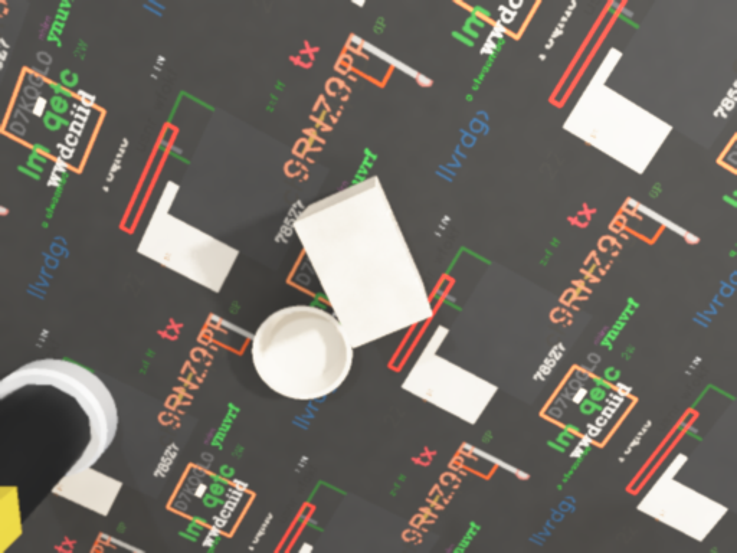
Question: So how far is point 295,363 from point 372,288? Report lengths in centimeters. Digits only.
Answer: 12.0

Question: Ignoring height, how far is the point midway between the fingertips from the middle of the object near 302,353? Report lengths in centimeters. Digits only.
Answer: 11.0

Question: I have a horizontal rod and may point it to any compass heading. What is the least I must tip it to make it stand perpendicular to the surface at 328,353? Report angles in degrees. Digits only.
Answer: 90

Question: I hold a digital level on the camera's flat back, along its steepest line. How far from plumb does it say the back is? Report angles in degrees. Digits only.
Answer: 75

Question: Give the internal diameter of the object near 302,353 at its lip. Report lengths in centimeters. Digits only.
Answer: 6.4

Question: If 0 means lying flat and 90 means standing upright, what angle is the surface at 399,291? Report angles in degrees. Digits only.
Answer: 0

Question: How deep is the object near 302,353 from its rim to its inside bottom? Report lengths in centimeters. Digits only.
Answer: 1.6

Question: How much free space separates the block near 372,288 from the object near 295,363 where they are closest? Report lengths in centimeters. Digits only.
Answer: 1.2

